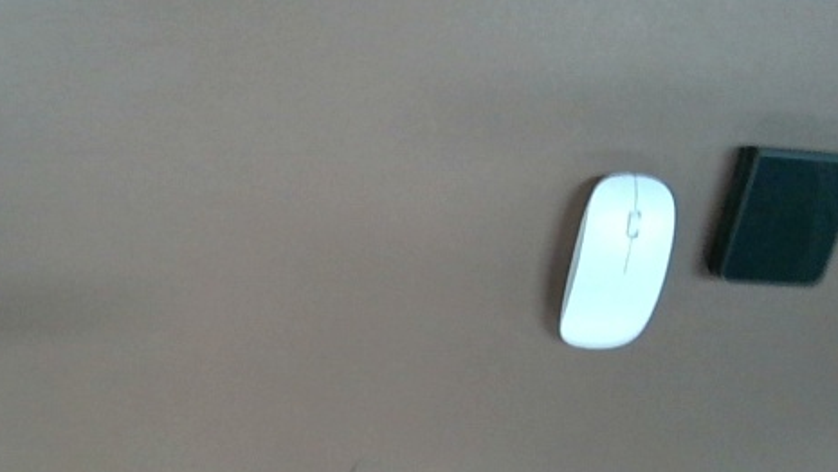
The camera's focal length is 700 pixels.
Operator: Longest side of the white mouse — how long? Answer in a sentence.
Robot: I'd say 11.0 cm.
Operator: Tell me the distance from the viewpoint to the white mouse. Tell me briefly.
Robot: Around 41.4 cm.
